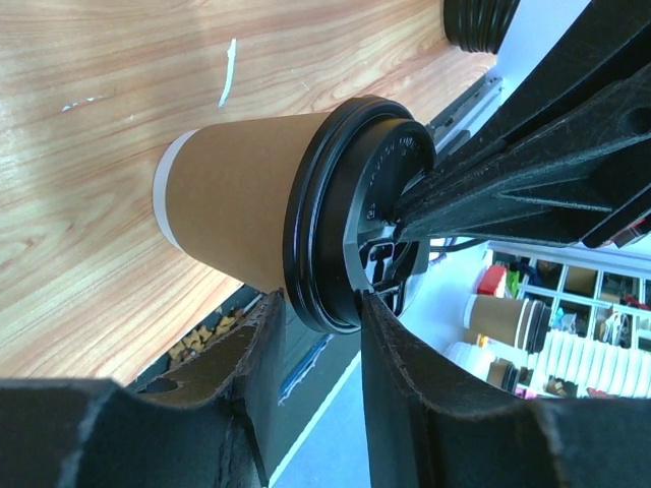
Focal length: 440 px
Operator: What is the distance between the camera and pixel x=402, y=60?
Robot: 37.4 centimetres, roughly.
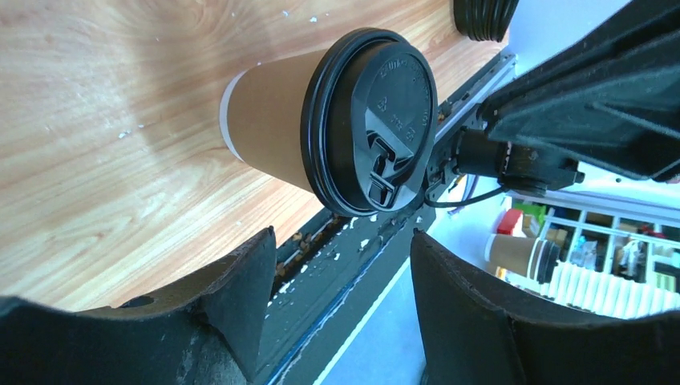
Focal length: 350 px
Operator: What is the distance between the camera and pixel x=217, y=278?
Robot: 9.0 centimetres, roughly.
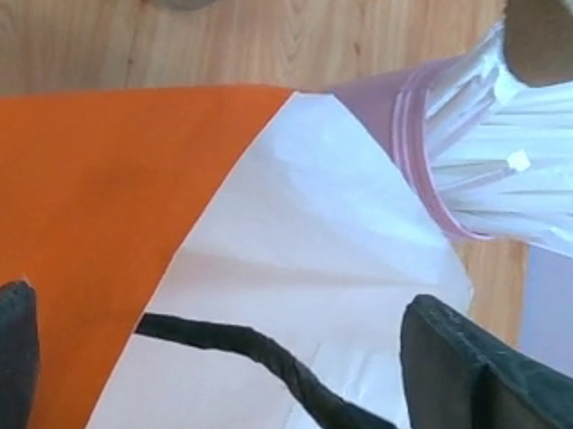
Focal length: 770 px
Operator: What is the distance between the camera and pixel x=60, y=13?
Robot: 43.3 centimetres, roughly.
